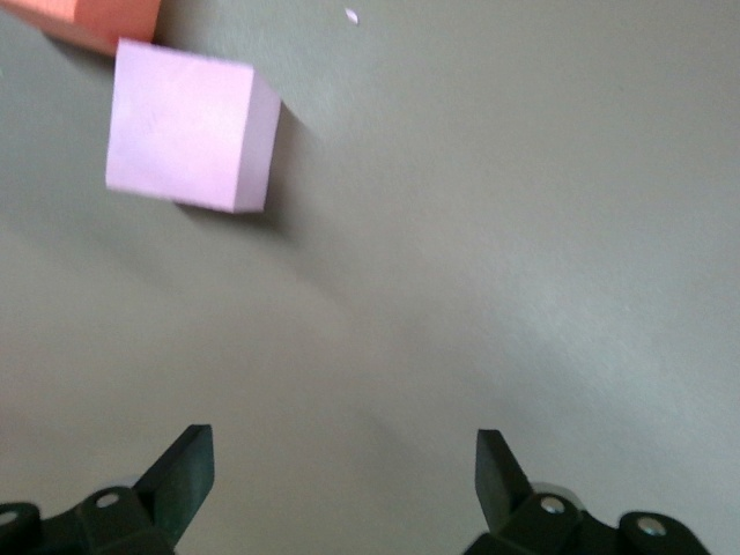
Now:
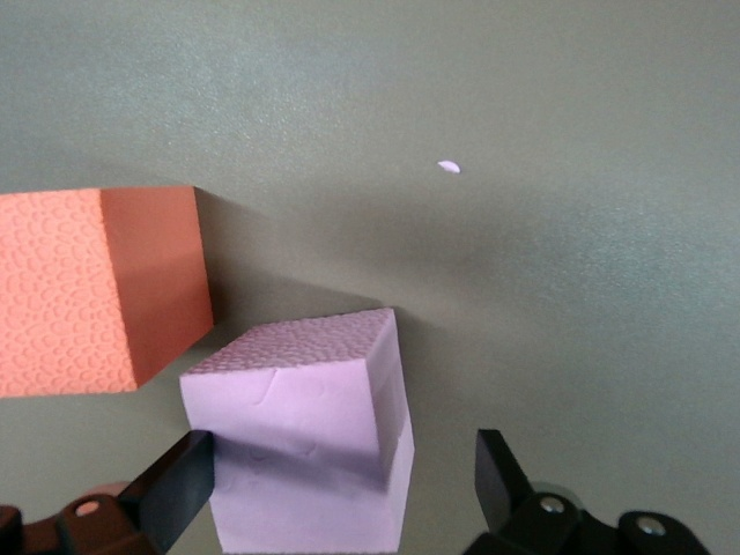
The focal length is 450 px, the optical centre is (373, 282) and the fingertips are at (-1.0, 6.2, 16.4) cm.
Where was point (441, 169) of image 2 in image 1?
[345, 14]
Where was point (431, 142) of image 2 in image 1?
out of view
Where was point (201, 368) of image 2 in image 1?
[139, 45]
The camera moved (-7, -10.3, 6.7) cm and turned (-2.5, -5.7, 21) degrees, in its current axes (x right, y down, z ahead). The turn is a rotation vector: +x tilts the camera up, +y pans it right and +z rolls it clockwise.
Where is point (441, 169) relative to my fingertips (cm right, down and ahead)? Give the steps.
In image 1: (345, 14)
Lens distortion: small
With the camera's turn undone = (345, 14) rotated by (2.5, 5.7, -21) degrees = (290, 11)
Parallax in y = 11 - 169 = -158 px
Pixels from centre = 11 - 282 = -271 px
Depth = (focal length * move down - pixels from centre * move ahead) / parallax = (450 * (-10.3) - (-271) * 6.7) / (-158) = (-4635 - (-1815.7)) / (-158) = -2819.3 / (-158) = 17.8 cm
Right of the camera = (x - centre x) * depth / focal length = (441 - 373) * 17.8 / 450 = 2.7 cm
Down from the camera = (y - centre y) * depth / focal length = (169 - 282) * 17.8 / 450 = -4.5 cm
Offset = (right, down, depth) - fingertips = (2.7, -4.5, 17.8) - (-1.0, 6.2, 16.4) = (3.7, -10.7, 1.4) cm
Would the fingertips close on that exact spot? no
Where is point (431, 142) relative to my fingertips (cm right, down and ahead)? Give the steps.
In image 1: out of view, so can't triangulate
Estimated depth: about 17.2 cm
Right of the camera = (x - centre x) * depth / focal length = (431 - 373) * 17.2 / 450 = 2.2 cm
Down from the camera = (y - centre y) * depth / focal length = (142 - 282) * 17.2 / 450 = -5.4 cm
Offset = (right, down, depth) - fingertips = (2.2, -5.4, 17.2) - (-1.0, 6.2, 16.4) = (3.2, -11.6, 0.8) cm
Would the fingertips close on that exact spot? no
